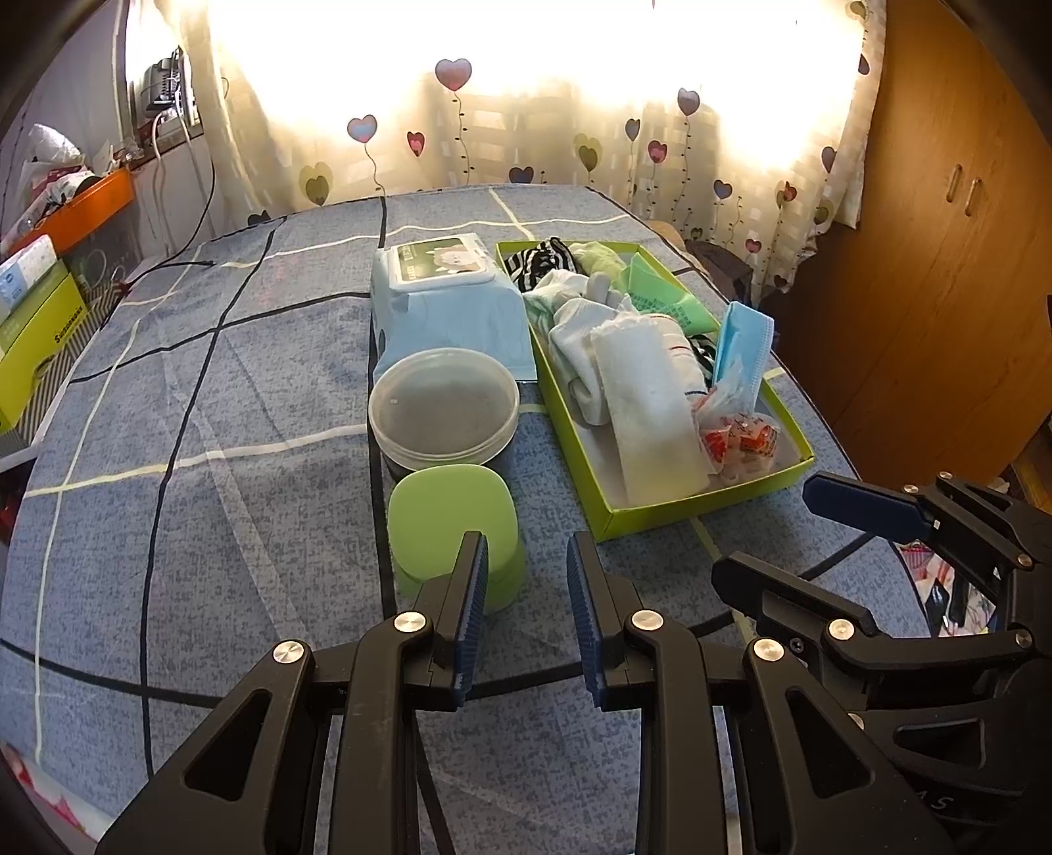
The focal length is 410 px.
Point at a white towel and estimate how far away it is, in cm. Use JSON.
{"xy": [663, 461], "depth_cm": 20.1}
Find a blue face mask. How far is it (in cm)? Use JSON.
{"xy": [747, 333], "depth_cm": 21.9}
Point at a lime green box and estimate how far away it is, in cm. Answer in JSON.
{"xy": [608, 521], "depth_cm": 18.3}
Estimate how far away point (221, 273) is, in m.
0.371
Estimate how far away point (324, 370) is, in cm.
27.0
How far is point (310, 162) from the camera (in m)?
0.450
